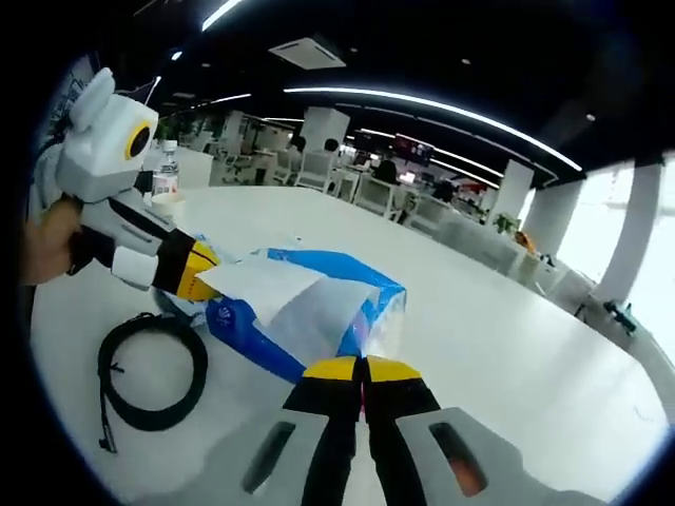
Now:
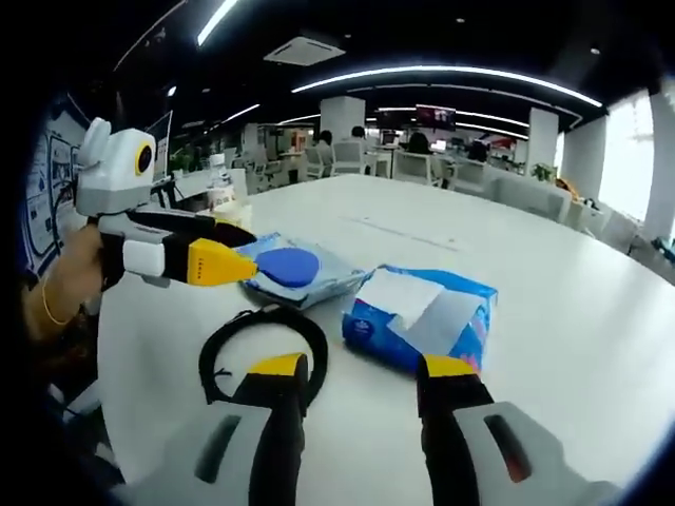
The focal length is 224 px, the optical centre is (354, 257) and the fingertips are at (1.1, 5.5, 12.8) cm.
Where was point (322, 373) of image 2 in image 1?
[199, 388]
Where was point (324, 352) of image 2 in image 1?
[202, 372]
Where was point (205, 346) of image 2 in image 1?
[105, 339]
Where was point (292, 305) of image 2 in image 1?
[185, 319]
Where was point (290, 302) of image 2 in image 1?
[184, 316]
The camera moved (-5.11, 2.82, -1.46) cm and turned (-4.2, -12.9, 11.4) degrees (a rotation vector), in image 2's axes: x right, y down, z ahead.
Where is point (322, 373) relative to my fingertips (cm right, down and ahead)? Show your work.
Same point in image 1: (199, 388)
Lens distortion: too large to triangulate
Depth by eye ≈ 17.3 cm
Right of the camera ≈ -2.8 cm
Down from the camera ≈ 10.0 cm
From the fingertips = (right, down, depth) − fingertips = (-2.8, 10.0, 17.3) − (1.1, 5.5, 12.8) = (-3.9, 4.5, 4.5) cm
Between the fingers? no
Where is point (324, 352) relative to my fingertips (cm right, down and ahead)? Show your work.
Same point in image 1: (202, 372)
Lens distortion: too large to triangulate
Depth by eye ≈ 19.3 cm
Right of the camera ≈ -2.8 cm
Down from the camera ≈ 8.9 cm
From the fingertips = (right, down, depth) − fingertips = (-2.8, 8.9, 19.3) − (1.1, 5.5, 12.8) = (-3.9, 3.4, 6.5) cm
Between the fingers? no
